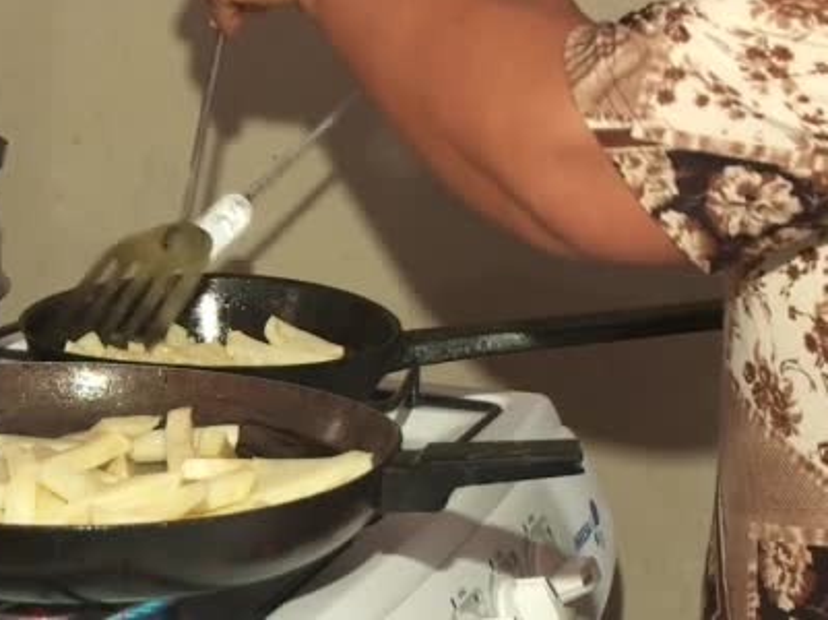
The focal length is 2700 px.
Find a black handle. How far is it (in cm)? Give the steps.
Pixel: (554, 333)
Edges: (401, 350), (719, 313)
Size in the image = √((719 − 401)² + (350 − 313)²) = 320 px
Real size ≈ 19.8 cm
Depth = focal length × real size / size in the image = 2700 × 19.8 / 320 = 167.1 cm
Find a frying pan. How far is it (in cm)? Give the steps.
Pixel: (362, 329)
Edges: (3, 329), (709, 329)
Size in the image = 709 − 3 = 706 px
Real size ≈ 45.1 cm
Depth = focal length × real size / size in the image = 2700 × 45.1 / 706 = 172.5 cm
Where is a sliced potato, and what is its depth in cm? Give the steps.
Pixel: (306, 476)
Edges: (252, 490), (372, 461)
Size in the image = √((372 − 252)² + (490 − 461)²) = 123 px
Real size ≈ 6.5 cm
Depth = focal length × real size / size in the image = 2700 × 6.5 / 123 = 142.7 cm
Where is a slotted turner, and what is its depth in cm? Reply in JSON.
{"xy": [203, 238], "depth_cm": 175.0}
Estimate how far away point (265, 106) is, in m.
2.024
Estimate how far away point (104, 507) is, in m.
1.398
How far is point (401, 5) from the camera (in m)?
1.440
